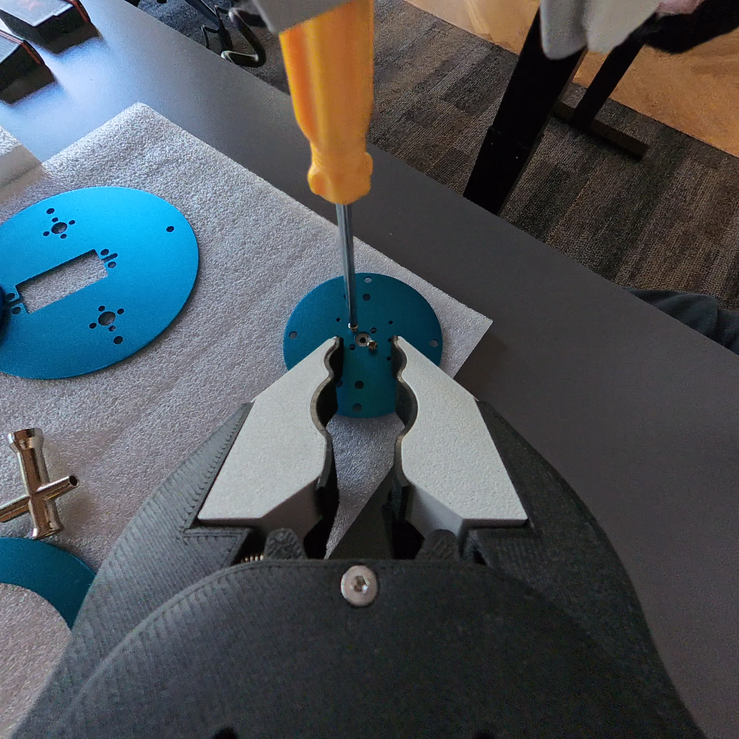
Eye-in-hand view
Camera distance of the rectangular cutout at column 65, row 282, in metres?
0.166 metres
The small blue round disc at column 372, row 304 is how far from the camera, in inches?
6.4 inches
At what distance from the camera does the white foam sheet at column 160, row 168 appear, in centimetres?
19.5 centimetres
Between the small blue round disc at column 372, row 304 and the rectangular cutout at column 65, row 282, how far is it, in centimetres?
16.5 centimetres
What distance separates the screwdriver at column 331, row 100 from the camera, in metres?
0.061 metres
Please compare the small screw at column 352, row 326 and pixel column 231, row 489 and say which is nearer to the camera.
Pixel column 231, row 489
